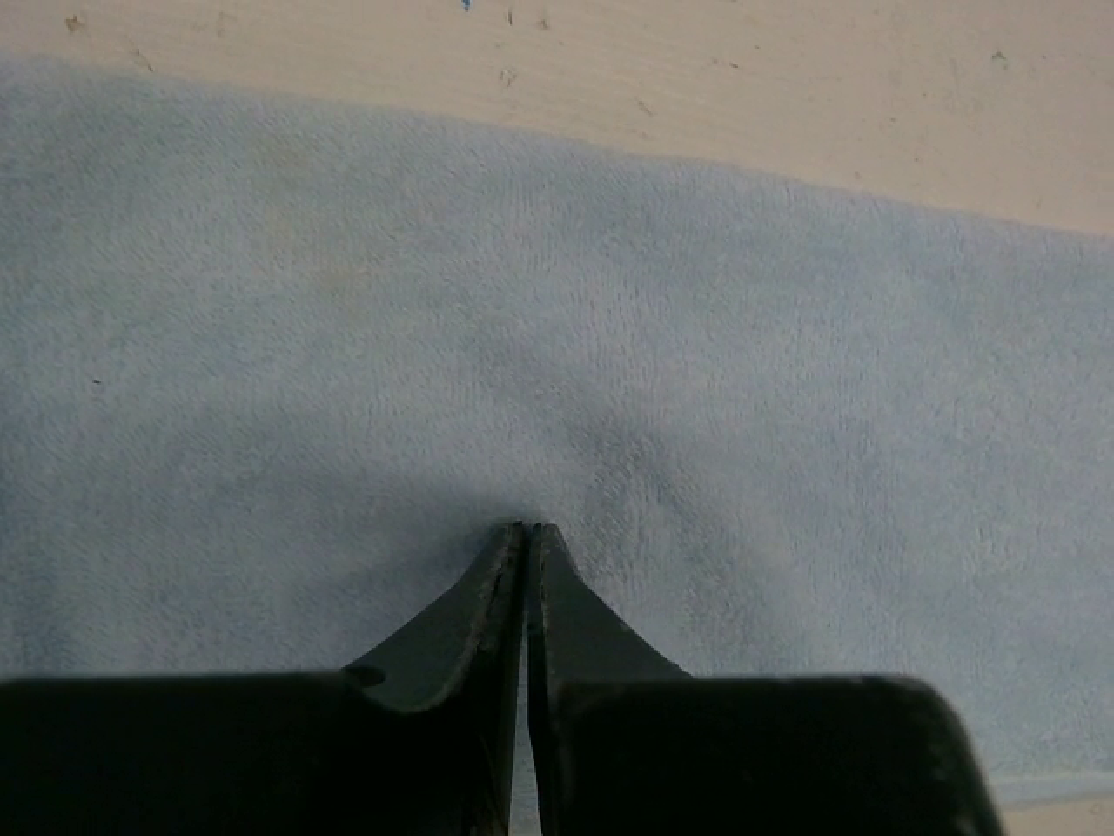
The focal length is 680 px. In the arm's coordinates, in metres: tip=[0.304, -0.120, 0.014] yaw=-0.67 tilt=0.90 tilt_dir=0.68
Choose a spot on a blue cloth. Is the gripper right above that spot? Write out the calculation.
Blue cloth: at (697, 350)
Going straight down, the gripper lands at: (527, 533)
Error right in the picture ≈ 0.041 m
Error up in the picture ≈ 0.043 m
Picture right, in the arm's axes = (cos(yaw), sin(yaw)) = (cos(-0.67), sin(-0.67)) = (0.784, -0.621)
Picture up, in the arm's axes = (-sin(yaw), cos(yaw)) = (0.621, 0.784)
Move = error right × picture right + error up × picture up = 0.041 × (0.784, -0.621) + 0.043 × (0.621, 0.784) = (0.059, 0.008) m
New position = tip + move = (0.304, -0.120) + (0.059, 0.008) = (0.363, -0.112) m
Length of the move = √(0.059² + 0.008²) = 0.060 m
Lined up (within 0.02 m)? 0.060 ≥ 0.02, so no
